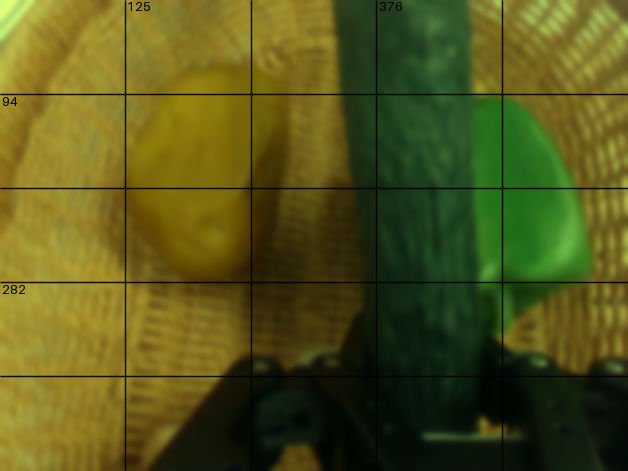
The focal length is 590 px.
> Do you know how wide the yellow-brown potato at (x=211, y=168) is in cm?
roughly 5.6 cm
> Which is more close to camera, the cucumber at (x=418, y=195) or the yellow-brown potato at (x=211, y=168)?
The nearer one is the cucumber.
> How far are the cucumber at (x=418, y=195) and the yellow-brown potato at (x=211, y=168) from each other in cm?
Estimated: 9.7 cm.
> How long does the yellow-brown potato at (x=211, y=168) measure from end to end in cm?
8.2 cm end to end.
